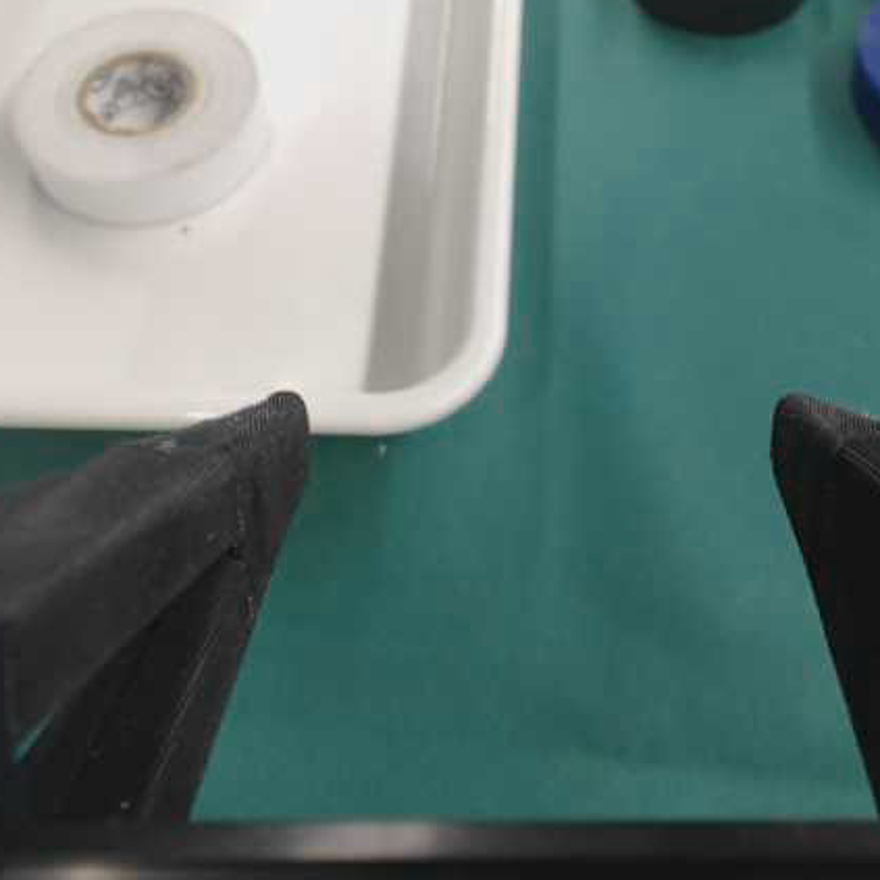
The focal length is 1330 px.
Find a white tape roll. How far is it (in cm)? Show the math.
Location: (142, 121)
Edges: (29, 156), (257, 80)
Span in the image = √((257 − 29)² + (156 − 80)²) = 240 px
Actual span ≈ 7.3 cm
Distance = focal length × actual span ÷ span in the image = 1330 × 7.3 ÷ 240 = 40.5 cm
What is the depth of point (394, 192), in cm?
42.0
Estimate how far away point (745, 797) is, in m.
0.319
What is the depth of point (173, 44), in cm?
42.6
